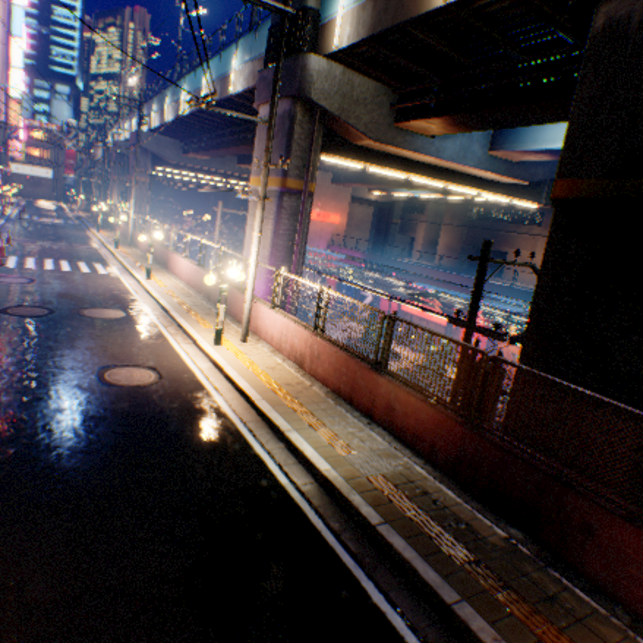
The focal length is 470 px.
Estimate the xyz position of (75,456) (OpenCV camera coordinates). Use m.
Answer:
(-3.75, 2.04, 7.12)

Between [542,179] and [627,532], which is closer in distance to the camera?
[627,532]

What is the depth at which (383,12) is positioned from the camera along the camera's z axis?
520 inches

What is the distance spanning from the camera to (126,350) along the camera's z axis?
39.6 ft

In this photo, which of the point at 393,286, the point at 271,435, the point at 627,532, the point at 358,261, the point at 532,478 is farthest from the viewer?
the point at 393,286

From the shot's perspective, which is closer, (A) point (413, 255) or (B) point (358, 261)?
(B) point (358, 261)

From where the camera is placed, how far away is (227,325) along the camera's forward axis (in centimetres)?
1529

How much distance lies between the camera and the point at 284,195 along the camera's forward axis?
56.5 feet

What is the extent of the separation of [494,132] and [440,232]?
48157mm

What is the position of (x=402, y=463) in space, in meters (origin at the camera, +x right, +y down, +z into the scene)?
(1.37, 2.42, 8.10)

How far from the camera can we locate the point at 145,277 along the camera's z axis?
2155 cm

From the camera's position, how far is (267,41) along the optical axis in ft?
59.7

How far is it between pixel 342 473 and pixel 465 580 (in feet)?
7.85

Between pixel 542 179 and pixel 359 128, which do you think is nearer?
pixel 359 128

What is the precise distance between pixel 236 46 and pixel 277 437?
21678 mm

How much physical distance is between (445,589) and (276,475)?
3.05 meters

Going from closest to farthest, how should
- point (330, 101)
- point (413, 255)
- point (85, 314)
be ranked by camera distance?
1. point (85, 314)
2. point (330, 101)
3. point (413, 255)

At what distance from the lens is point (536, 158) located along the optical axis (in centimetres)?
2061

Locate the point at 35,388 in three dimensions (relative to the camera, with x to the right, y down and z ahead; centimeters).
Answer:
(-560, 131, 912)

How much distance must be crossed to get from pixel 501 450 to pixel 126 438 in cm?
596

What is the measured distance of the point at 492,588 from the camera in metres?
5.54

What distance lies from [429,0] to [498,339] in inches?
342

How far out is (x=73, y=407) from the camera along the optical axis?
860 centimetres
